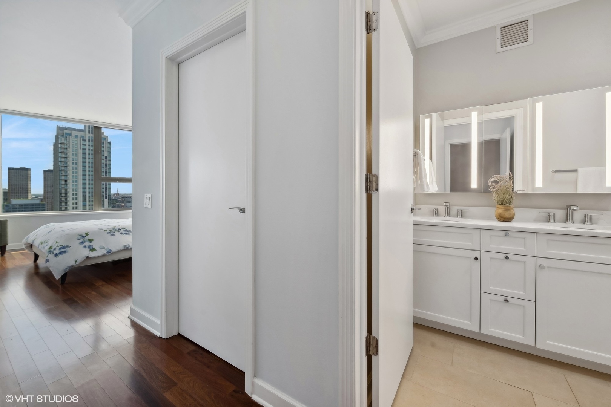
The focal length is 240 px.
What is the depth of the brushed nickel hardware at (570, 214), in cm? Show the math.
Edges: (572, 205), (572, 223)
True size ≈ 14.1 cm
Size in pixels = 223 - 205 = 18 px
Distance = focal length · true size / size in pixels = 240 · 14.1 / 18 = 188.0 cm
